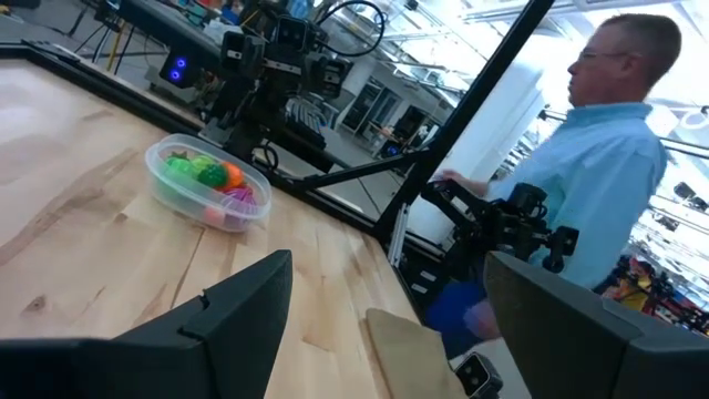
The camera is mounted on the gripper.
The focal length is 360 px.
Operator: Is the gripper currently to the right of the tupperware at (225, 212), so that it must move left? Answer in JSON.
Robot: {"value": true}
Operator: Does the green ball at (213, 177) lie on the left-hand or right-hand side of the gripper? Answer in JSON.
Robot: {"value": "left"}
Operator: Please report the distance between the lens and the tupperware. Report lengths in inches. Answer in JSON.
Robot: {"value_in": 18.2}
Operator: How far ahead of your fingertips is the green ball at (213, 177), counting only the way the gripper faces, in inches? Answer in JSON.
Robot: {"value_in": 14.7}
